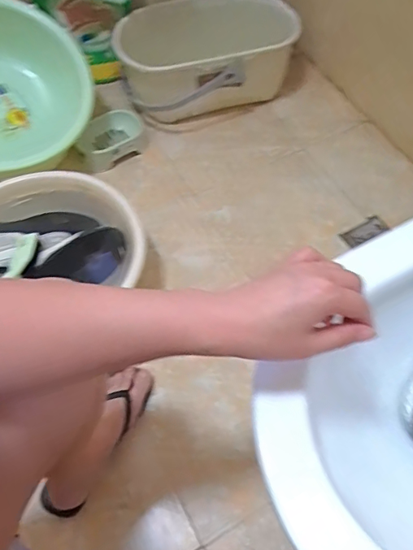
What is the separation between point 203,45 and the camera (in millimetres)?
1047

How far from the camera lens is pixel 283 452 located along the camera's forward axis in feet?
1.264

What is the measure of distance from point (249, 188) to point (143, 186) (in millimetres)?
240

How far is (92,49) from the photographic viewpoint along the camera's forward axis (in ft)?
3.732

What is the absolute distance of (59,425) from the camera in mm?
410

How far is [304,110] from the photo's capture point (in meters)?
1.087

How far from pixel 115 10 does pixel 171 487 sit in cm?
96.5

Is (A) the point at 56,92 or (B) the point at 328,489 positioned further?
(A) the point at 56,92

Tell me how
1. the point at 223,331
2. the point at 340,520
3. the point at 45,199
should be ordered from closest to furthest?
the point at 223,331, the point at 340,520, the point at 45,199

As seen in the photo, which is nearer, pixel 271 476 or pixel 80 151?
pixel 271 476

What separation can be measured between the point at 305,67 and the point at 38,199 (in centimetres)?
73.2

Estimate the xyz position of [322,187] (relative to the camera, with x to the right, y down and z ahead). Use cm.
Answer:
(25.5, -19.3, 99.3)

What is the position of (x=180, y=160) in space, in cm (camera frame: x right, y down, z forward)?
(-5.9, -26.5, 105.4)

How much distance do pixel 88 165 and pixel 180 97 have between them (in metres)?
0.251

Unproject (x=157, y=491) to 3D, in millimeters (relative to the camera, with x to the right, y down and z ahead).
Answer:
(-75, 336, 726)

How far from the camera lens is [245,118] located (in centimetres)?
108.7

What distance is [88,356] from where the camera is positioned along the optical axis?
12.64 inches

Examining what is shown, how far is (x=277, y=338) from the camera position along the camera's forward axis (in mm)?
329

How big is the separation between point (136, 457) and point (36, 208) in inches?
18.97

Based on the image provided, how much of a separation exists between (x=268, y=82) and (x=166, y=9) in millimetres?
278

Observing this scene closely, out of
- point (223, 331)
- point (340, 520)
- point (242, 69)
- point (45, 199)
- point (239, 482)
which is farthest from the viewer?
point (242, 69)

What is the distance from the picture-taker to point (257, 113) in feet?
3.578

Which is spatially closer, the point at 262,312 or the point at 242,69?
the point at 262,312
